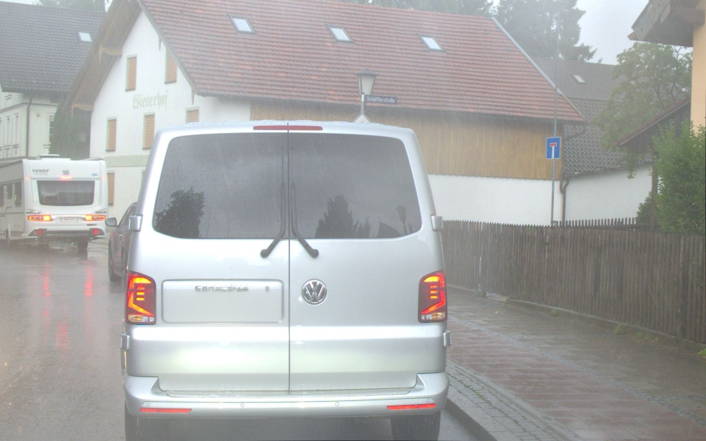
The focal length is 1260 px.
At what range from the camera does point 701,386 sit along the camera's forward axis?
387 inches

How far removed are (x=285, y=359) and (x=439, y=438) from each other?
0.91 m

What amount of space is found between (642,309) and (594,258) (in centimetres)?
155

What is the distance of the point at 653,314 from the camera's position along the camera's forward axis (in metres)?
12.9

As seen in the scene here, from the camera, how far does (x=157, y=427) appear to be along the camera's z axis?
21.3 ft

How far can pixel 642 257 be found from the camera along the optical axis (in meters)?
13.3

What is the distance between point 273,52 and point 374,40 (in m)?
4.94

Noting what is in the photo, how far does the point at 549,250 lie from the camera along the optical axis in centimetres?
1618

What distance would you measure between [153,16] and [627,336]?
120 ft

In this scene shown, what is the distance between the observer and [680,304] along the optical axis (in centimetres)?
1235

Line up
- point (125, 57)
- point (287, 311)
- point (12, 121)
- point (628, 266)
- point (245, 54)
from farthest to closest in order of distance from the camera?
point (12, 121)
point (125, 57)
point (245, 54)
point (628, 266)
point (287, 311)

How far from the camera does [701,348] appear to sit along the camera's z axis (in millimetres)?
11741

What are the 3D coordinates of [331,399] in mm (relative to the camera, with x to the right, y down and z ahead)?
(-101, 960, 6627)

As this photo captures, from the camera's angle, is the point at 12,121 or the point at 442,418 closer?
the point at 442,418

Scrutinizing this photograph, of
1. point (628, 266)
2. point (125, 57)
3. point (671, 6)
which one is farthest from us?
point (125, 57)

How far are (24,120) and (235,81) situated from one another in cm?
3020

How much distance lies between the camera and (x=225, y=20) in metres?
45.0

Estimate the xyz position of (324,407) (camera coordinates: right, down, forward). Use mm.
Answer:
(-135, 994, 6607)

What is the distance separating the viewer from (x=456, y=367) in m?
6.67

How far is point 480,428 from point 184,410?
60.9 inches

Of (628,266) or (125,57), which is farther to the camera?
(125,57)

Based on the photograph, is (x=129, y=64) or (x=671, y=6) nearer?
(x=671, y=6)

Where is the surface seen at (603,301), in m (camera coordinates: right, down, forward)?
(2.86, 0.96, 14.25)
